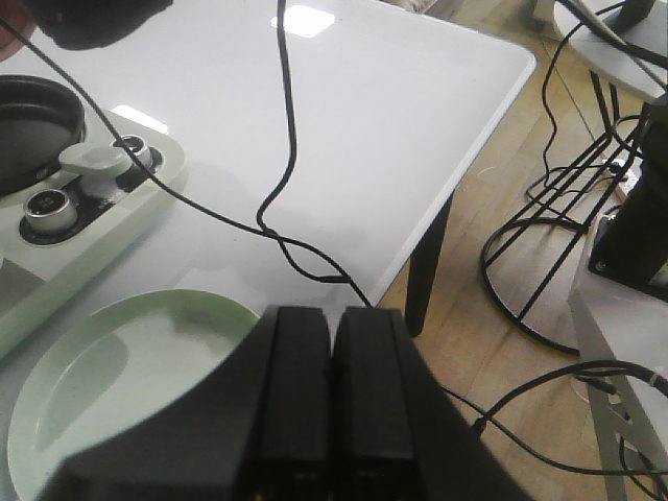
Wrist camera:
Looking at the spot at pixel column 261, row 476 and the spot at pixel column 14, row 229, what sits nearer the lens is the spot at pixel column 261, row 476.
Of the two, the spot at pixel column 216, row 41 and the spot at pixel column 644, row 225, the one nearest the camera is the spot at pixel column 644, row 225.
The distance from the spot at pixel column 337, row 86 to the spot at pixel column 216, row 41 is 7.9 in.
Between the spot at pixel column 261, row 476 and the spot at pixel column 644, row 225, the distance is 17.5 in.
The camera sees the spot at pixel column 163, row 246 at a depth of 18.7 in.
